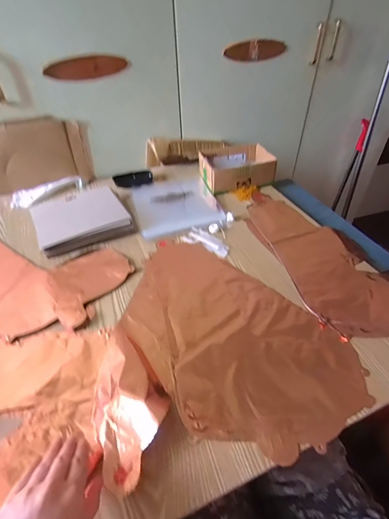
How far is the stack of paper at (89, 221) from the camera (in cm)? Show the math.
Opposite edges: (36, 238), (128, 210)
Real size ≈ 22.1 cm
Size in the image = √((128 − 36)² + (238 − 210)²) = 96 px
Focal length ≈ 290 px
Distance from the camera = focal length × real size / size in the image = 290 × 22.1 / 96 = 66.8 cm
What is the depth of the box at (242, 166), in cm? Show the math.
Opposite edges: (200, 174), (276, 159)
Real size ≈ 22.2 cm
Size in the image = √((276 − 200)² + (174 − 159)²) = 77 px
Distance from the camera = focal length × real size / size in the image = 290 × 22.2 / 77 = 83.6 cm
